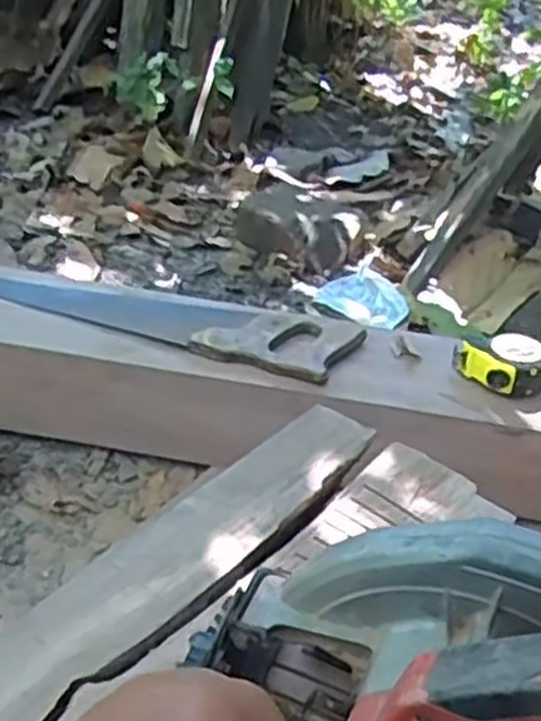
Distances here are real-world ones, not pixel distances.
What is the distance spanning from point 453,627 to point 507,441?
1.944 feet

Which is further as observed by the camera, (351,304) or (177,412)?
(351,304)

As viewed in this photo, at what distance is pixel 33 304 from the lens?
1088mm

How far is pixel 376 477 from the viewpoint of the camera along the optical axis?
59.5cm

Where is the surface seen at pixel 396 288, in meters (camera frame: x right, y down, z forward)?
(0.208, -0.118, 1.402)

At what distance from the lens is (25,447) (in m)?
1.085

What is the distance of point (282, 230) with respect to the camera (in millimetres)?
1505

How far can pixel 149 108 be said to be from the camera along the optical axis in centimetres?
174.7

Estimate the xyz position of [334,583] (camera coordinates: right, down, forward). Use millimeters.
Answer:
(32, 110, 410)

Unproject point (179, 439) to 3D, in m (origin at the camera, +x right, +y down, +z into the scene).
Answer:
(-0.111, 0.098, 1.050)

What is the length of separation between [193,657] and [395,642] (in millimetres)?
106

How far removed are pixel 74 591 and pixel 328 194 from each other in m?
1.316

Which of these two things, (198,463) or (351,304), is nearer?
(198,463)

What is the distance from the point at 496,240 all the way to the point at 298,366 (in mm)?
616

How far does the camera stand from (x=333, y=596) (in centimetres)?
41.5

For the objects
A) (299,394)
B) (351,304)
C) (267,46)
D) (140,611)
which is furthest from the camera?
(267,46)

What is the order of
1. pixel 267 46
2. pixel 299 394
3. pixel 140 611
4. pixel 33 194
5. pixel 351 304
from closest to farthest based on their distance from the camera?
pixel 140 611 < pixel 299 394 < pixel 351 304 < pixel 33 194 < pixel 267 46

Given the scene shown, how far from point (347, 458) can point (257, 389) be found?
0.379 meters

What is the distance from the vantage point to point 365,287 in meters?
1.421

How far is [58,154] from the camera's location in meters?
1.820

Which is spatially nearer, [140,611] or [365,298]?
[140,611]

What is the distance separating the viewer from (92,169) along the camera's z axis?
1.724 m

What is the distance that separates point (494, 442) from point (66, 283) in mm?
581
